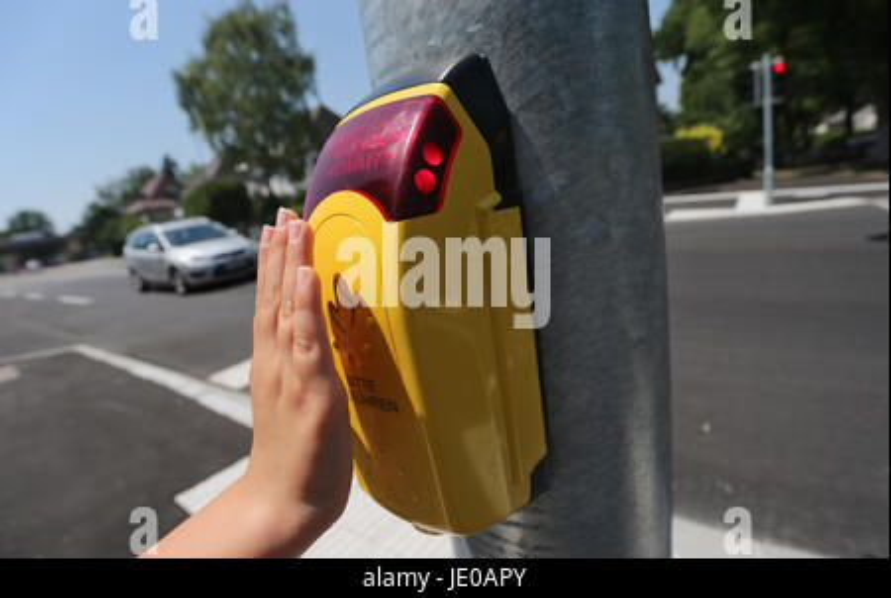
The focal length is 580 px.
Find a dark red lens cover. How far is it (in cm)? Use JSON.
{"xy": [391, 157], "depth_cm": 27.3}
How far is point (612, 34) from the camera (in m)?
0.29
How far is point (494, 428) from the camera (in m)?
0.30
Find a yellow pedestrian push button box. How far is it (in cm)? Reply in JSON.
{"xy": [444, 337], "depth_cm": 27.6}
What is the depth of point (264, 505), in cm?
26.8
